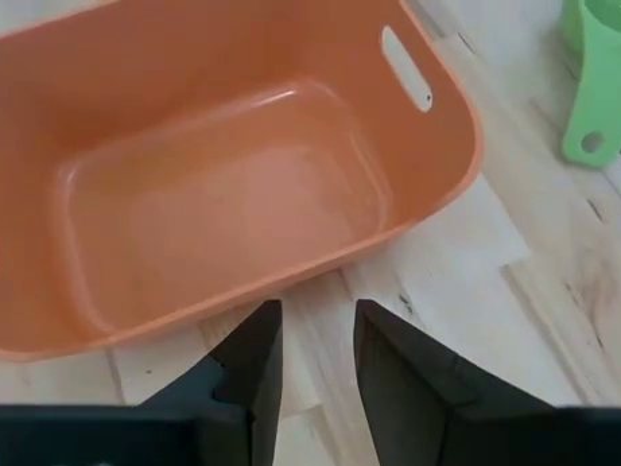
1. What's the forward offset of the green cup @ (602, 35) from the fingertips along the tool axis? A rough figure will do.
approx. 0.17m
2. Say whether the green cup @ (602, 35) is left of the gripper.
no
